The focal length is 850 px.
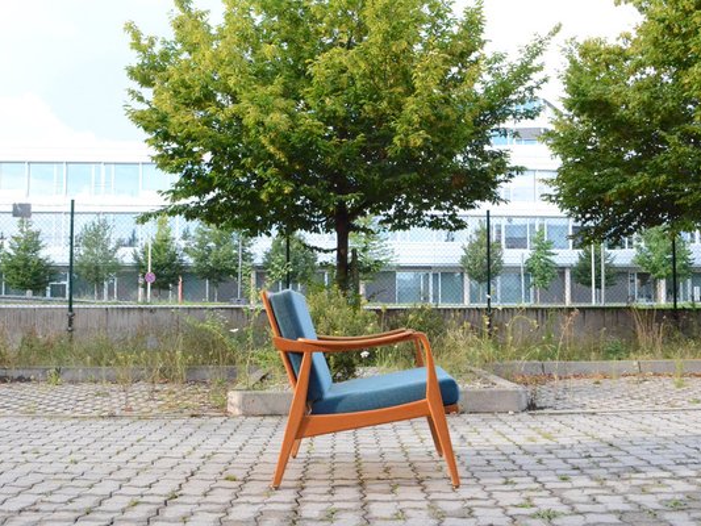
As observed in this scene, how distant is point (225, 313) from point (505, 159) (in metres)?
5.81

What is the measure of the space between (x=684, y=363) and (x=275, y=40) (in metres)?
8.21

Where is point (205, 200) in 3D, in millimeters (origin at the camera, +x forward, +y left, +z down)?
(14655, 2472, -1068)

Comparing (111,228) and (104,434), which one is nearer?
(104,434)

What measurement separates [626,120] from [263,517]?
12247mm

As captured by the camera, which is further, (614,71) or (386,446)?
(614,71)

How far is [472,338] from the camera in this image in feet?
36.9

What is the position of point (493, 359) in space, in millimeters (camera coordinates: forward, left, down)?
(11109, -1869, 1260)

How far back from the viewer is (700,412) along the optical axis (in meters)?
7.78

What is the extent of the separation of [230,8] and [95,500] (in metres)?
11.6

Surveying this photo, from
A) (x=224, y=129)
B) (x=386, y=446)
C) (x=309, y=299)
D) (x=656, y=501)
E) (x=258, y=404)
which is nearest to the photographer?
(x=656, y=501)

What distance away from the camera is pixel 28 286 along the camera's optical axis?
1606 centimetres

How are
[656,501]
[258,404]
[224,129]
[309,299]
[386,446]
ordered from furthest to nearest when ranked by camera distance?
[224,129] → [309,299] → [258,404] → [386,446] → [656,501]

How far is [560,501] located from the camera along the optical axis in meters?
4.24

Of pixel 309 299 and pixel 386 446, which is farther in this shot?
pixel 309 299

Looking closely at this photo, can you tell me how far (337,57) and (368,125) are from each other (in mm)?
1274

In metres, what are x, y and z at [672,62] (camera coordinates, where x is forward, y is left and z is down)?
(14.09, -5.35, -3.33)

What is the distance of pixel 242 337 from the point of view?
12.5 m

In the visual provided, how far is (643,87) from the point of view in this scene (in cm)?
1465

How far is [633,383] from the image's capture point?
34.8 feet

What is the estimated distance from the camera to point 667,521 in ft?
12.5

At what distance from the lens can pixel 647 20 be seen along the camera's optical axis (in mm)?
14755

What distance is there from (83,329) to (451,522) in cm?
1106
